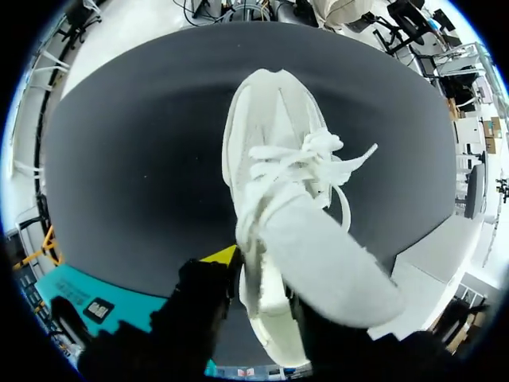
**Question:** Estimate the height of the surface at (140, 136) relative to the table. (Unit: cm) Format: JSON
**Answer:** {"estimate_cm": 0.0}

